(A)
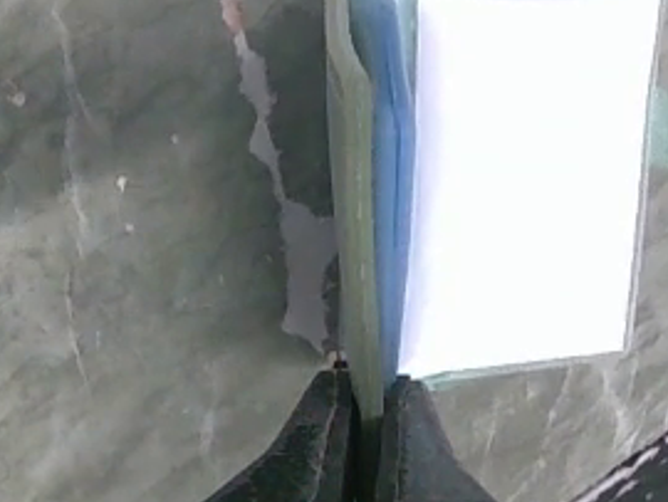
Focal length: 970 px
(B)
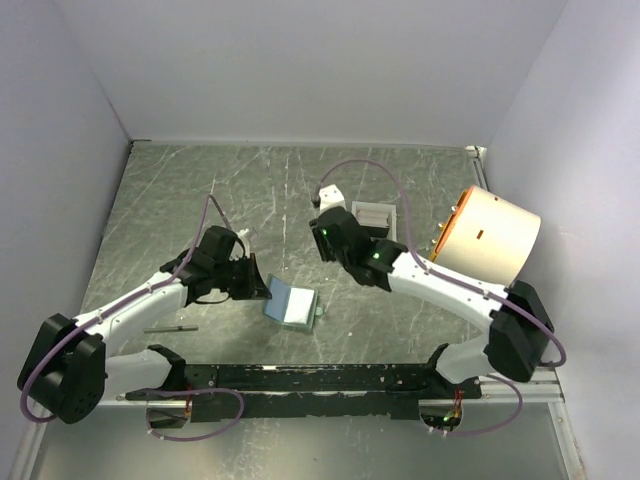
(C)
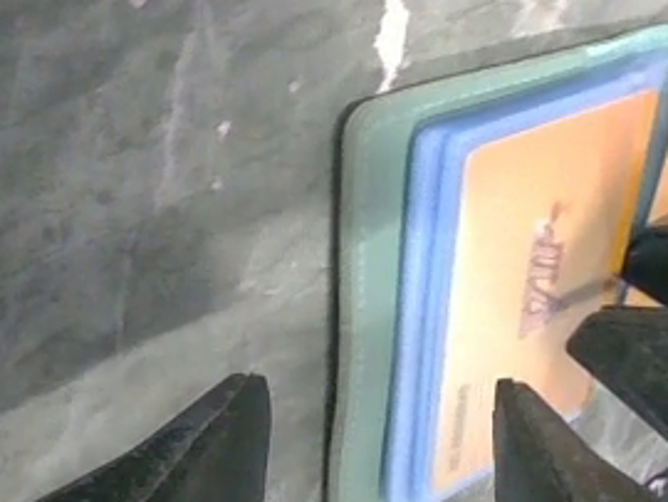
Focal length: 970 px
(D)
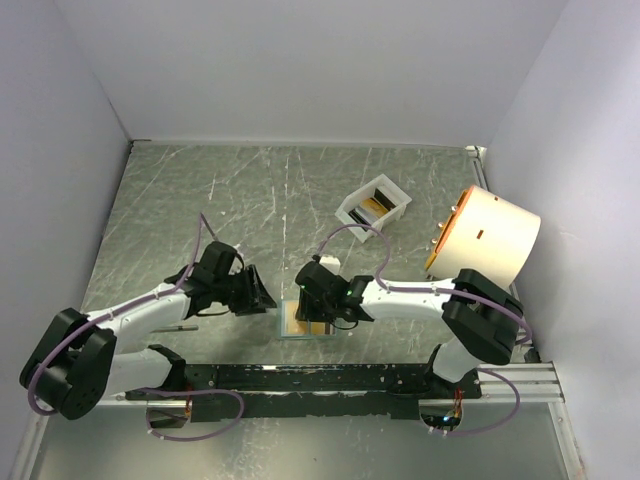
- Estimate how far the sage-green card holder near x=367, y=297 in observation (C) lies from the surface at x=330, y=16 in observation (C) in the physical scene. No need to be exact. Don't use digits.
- Two inches
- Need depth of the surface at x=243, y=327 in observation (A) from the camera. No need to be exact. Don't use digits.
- Nine inches
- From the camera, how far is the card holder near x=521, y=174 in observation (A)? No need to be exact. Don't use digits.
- Eight inches
